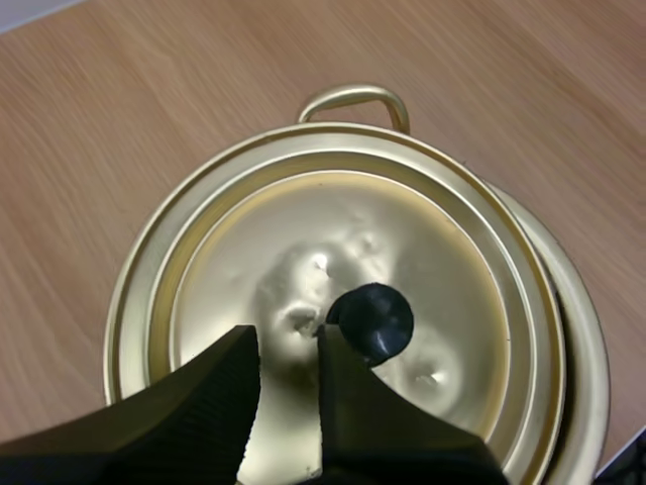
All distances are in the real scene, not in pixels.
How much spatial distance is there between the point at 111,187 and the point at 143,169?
0.023m

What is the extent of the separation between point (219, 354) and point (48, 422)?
0.548ft

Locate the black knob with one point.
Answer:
(373,321)

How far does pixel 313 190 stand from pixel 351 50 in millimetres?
188

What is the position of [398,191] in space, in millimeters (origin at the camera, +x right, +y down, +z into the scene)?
(26, -19, 152)

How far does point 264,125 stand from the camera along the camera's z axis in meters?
0.266

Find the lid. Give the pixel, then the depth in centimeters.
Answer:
(304, 244), 14.9 centimeters

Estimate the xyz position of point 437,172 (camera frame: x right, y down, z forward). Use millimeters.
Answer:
(41, -26, 149)

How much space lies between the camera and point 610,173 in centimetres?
26.4

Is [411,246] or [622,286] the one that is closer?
[411,246]

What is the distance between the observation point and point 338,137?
15.1cm

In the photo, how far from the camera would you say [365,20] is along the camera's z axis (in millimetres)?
302

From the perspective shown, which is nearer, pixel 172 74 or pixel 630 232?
pixel 630 232

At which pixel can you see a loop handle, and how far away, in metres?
[353,99], 0.158 metres

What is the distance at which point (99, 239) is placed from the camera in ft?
0.768

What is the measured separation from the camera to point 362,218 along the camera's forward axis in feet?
0.496

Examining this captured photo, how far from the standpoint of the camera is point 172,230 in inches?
5.55

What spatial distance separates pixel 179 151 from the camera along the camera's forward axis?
0.257m

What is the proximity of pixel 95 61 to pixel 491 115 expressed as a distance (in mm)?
285

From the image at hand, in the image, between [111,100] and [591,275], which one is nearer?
[591,275]
